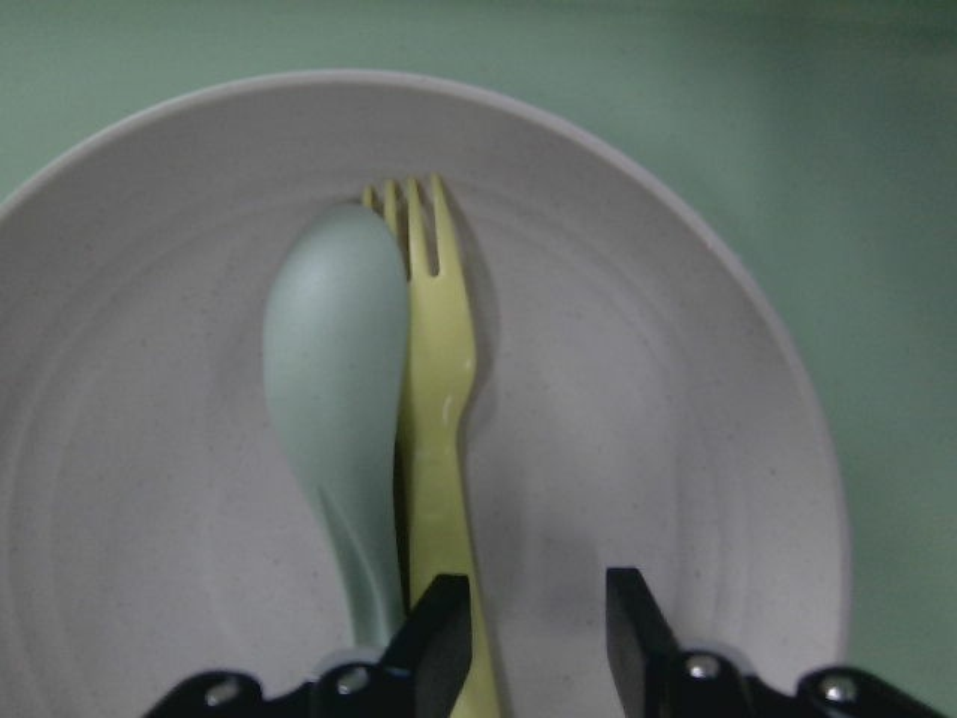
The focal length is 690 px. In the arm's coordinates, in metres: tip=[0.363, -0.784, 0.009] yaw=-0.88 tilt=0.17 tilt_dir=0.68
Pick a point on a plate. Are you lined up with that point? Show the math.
Plate: at (646, 430)
Where the gripper would land: (532, 605)
Error right in the picture ~ 0.027 m
Error up in the picture ~ 0.041 m
Picture right, in the arm's axes = (cos(yaw), sin(yaw)) = (cos(-0.88), sin(-0.88)) = (0.637, -0.771)
Picture up, in the arm's axes = (-sin(yaw), cos(yaw)) = (0.771, 0.637)
Move = error right * picture right + error up * picture up = 0.027 * (0.637, -0.771) + 0.041 * (0.771, 0.637) = (0.049, 0.005) m
New position = tip + move = (0.363, -0.784) + (0.049, 0.005) = (0.412, -0.779) m
Distance to move = sqrt(0.049**2 + 0.005**2) = 0.049 m
Lined up (within 0.02 m)? 0.049 >= 0.02, so no
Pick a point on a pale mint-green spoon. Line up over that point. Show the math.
Pale mint-green spoon: at (337, 310)
Where the gripper would land: (532, 605)
Error right in the picture ~ -0.041 m
Error up in the picture ~ 0.069 m
Picture right, in the arm's axes = (cos(yaw), sin(yaw)) = (cos(-0.88), sin(-0.88)) = (0.637, -0.771)
Picture up, in the arm's axes = (-sin(yaw), cos(yaw)) = (0.771, 0.637)
Move = error right * picture right + error up * picture up = -0.041 * (0.637, -0.771) + 0.069 * (0.771, 0.637) = (0.027, 0.076) m
New position = tip + move = (0.363, -0.784) + (0.027, 0.076) = (0.390, -0.708) m
Distance to move = sqrt(0.027**2 + 0.076**2) = 0.081 m
Lined up before moving (within 0.02 m)? 0.081 >= 0.02, so no
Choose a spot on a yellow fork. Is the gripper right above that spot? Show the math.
Yellow fork: at (440, 365)
Where the gripper would land: (532, 605)
Error right in the picture ~ -0.020 m
Error up in the picture ~ 0.057 m
Picture right, in the arm's axes = (cos(yaw), sin(yaw)) = (cos(-0.88), sin(-0.88)) = (0.637, -0.771)
Picture up, in the arm's axes = (-sin(yaw), cos(yaw)) = (0.771, 0.637)
Move = error right * picture right + error up * picture up = -0.020 * (0.637, -0.771) + 0.057 * (0.771, 0.637) = (0.031, 0.052) m
New position = tip + move = (0.363, -0.784) + (0.031, 0.052) = (0.394, -0.732) m
Distance to move = sqrt(0.031**2 + 0.052**2) = 0.061 m
Lined up (within 0.02 m)? 0.061 >= 0.02, so no
